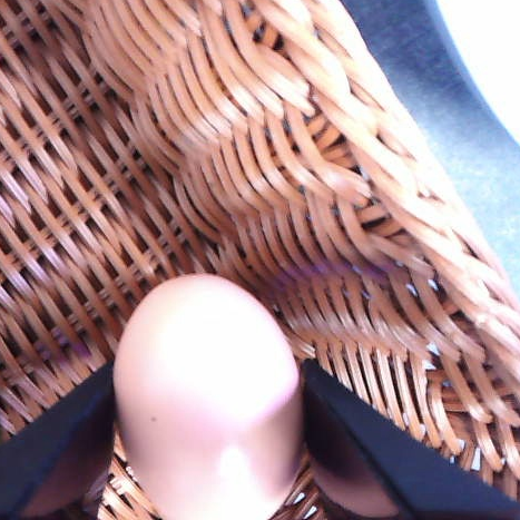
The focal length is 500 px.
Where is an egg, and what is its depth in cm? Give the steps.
Position in the image: (206, 374)
Endpoints: (116, 397), (300, 397)
Apparent size = 300 − 116 = 184 px
Real size ≈ 3.8 cm
Depth = focal length × real size / apparent size = 500 × 3.8 / 184 = 10.3 cm
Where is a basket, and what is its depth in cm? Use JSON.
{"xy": [89, 144], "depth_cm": 13.5}
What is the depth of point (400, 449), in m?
0.083
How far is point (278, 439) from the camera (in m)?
0.099
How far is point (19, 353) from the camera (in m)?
0.135
